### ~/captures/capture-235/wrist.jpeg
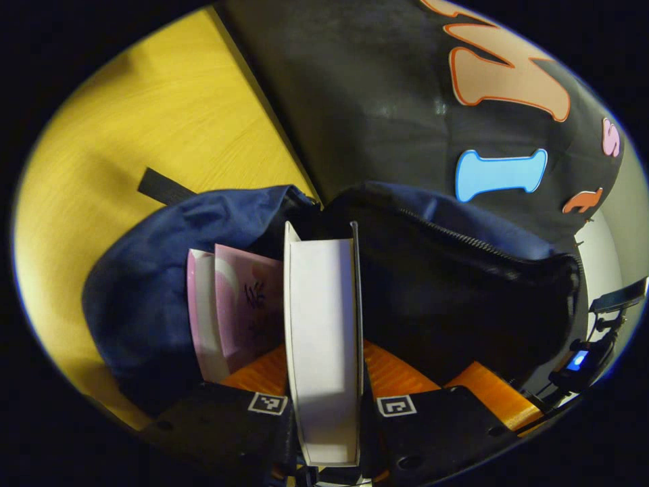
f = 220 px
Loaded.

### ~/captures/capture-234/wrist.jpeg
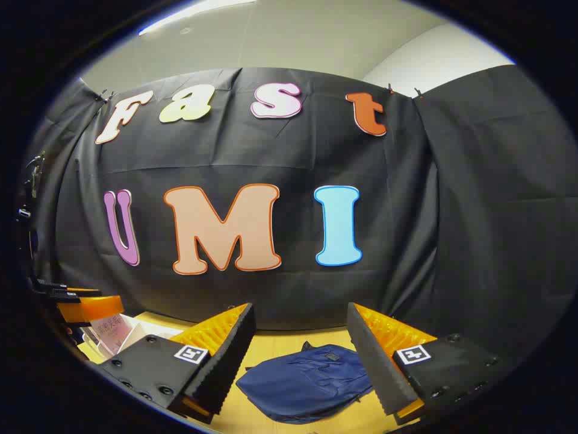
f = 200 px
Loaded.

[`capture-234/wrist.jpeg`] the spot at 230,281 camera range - 0.627 m
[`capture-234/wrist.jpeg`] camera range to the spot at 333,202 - 0.630 m
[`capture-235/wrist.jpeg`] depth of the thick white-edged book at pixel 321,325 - 0.090 m
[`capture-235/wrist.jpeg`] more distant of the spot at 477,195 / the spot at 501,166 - the spot at 477,195
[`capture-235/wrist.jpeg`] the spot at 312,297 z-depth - 0.093 m
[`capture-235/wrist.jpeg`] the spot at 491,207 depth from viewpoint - 0.424 m
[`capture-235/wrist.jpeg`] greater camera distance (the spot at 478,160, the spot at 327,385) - the spot at 478,160
